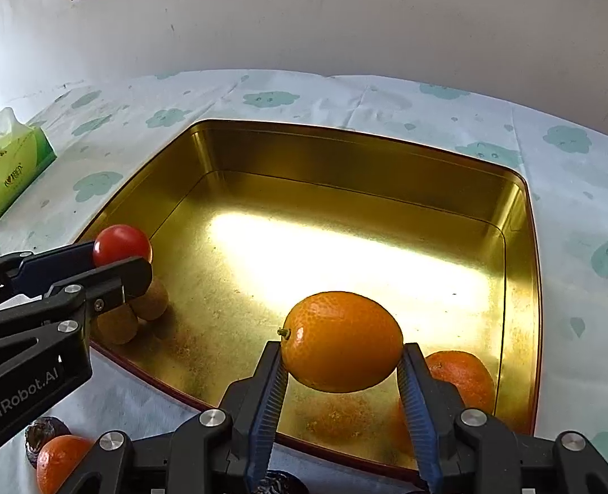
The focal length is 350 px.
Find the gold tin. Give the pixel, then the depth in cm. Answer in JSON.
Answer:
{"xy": [516, 242], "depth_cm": 17.1}

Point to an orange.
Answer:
[462,377]

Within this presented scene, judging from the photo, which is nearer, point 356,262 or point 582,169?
point 356,262

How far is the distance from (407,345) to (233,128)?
199 millimetres

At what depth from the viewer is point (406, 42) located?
1.441 ft

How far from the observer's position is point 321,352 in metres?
0.100

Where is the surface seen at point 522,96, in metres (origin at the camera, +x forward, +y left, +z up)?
(0.413, -0.320, 0.236)

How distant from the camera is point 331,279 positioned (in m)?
0.199

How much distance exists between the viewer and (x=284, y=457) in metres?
0.135

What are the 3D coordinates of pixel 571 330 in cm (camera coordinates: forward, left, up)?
(15.5, -15.6, -4.8)

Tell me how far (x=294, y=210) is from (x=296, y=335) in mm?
144

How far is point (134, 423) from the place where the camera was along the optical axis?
14.8cm

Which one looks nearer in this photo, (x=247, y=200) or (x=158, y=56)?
(x=247, y=200)

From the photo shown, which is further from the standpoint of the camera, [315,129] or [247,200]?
[247,200]

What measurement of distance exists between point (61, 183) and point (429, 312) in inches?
15.09

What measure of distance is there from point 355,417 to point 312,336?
0.227ft

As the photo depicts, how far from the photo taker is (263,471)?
7.2 centimetres

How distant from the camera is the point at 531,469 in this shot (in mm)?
54

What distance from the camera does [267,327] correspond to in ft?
0.597
